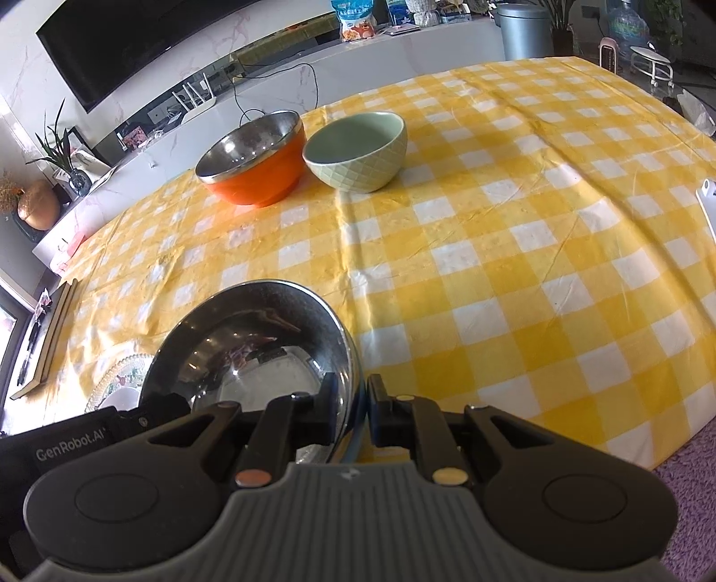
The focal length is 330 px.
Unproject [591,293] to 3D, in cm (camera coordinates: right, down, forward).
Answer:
(15.7, -0.5, 17.9)

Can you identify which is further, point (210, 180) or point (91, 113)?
point (91, 113)

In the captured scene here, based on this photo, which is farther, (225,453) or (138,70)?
(138,70)

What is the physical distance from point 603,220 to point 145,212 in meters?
0.637

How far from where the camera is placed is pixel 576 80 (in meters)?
0.346

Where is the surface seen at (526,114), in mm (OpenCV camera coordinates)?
(207, -222, 314)

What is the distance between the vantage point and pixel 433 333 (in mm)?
204

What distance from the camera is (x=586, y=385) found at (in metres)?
0.151

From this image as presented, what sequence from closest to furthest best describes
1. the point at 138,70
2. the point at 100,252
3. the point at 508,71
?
1. the point at 508,71
2. the point at 100,252
3. the point at 138,70

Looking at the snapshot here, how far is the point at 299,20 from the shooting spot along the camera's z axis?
119.0cm

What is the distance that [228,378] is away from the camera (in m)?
0.177

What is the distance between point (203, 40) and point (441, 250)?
173.9 centimetres

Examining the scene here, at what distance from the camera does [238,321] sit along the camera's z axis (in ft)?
0.580

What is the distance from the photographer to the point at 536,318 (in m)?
0.186

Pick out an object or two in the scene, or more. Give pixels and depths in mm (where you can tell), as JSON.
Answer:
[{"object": "green ceramic bowl", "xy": [358, 150]}, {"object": "yellow checked cloth", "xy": [492, 269], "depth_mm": 216}, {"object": "orange steel-lined bowl", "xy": [255, 157]}]

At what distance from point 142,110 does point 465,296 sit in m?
1.985

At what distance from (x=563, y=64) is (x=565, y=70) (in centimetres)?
3.5

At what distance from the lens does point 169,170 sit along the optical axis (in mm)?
1439
